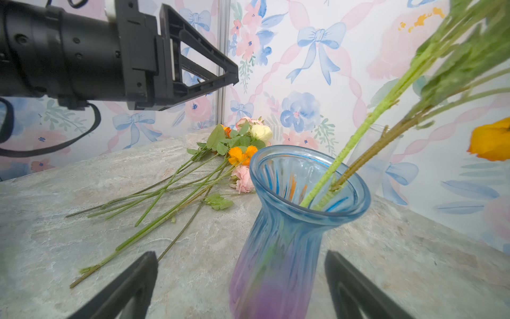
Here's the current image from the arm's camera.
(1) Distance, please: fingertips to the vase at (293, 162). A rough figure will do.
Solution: 5 inches
